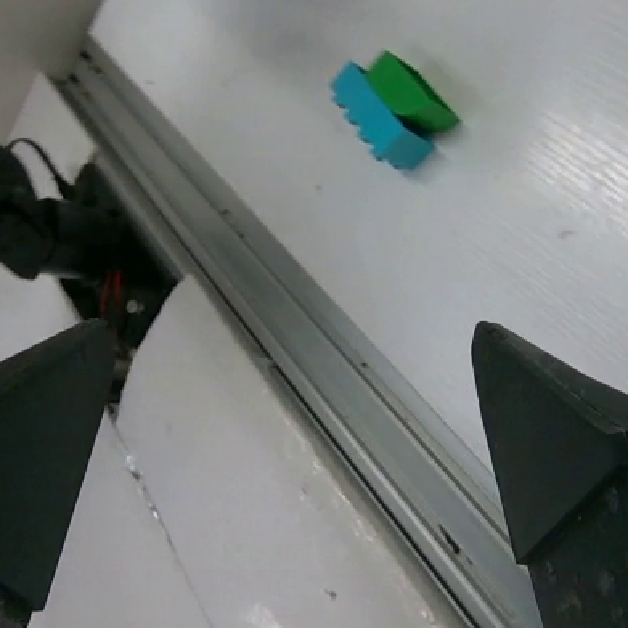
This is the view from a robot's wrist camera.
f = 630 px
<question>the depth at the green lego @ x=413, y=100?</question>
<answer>About 323 mm.</answer>
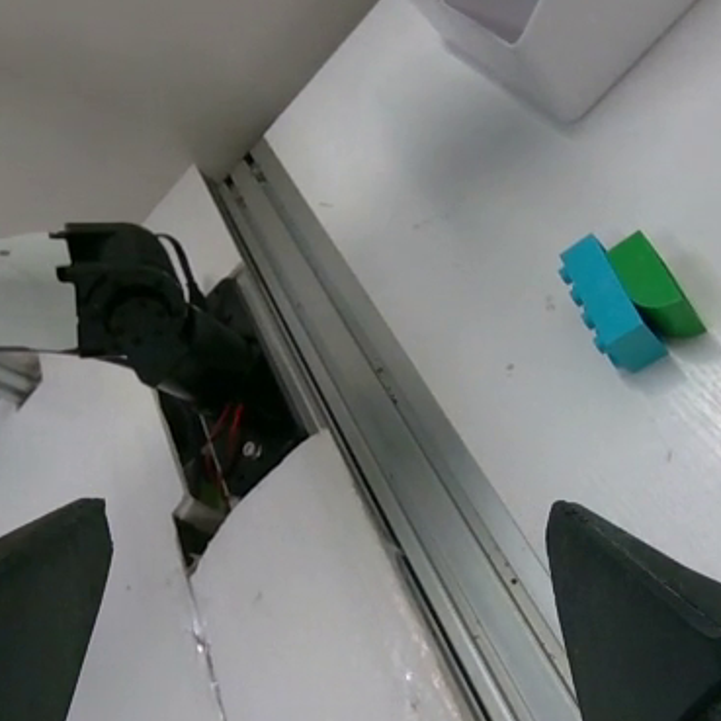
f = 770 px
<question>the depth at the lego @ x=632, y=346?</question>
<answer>About 350 mm.</answer>
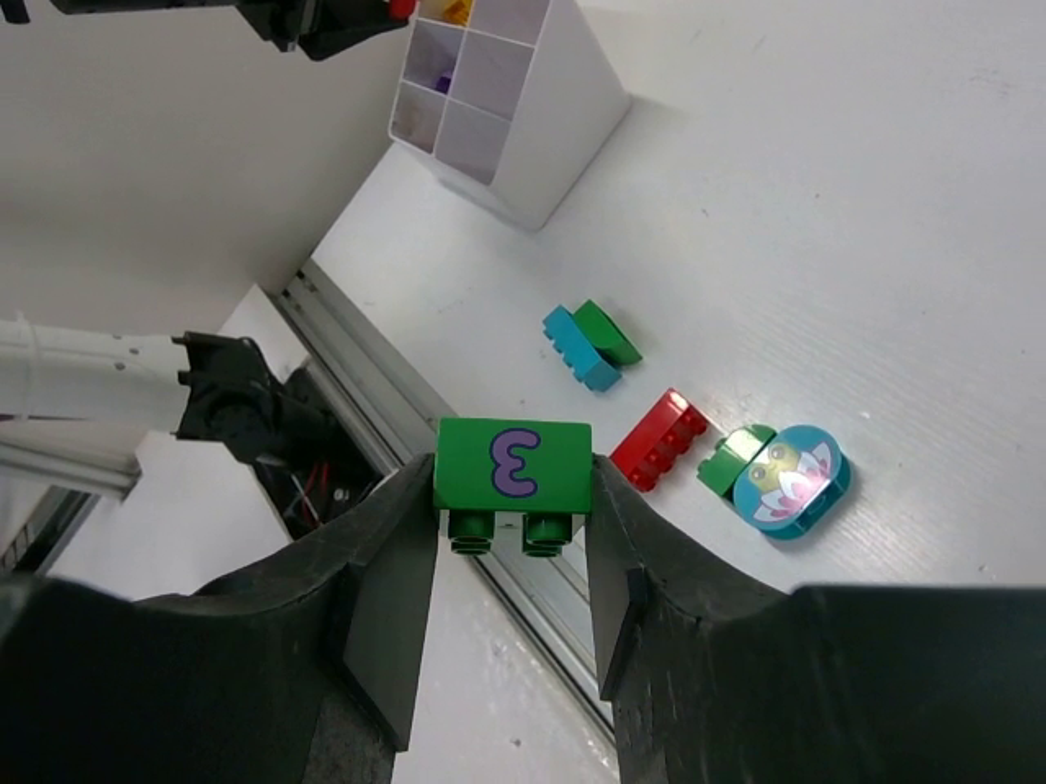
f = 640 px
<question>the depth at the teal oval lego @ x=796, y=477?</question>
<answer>About 333 mm.</answer>
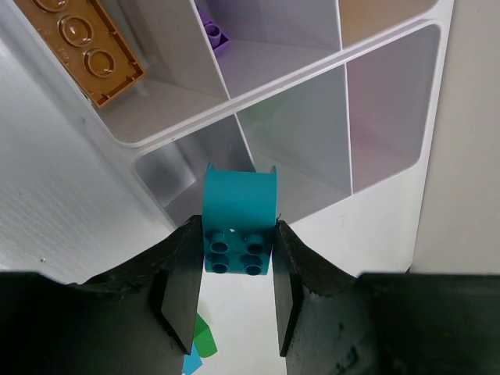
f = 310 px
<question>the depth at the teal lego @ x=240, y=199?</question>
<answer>About 132 mm.</answer>
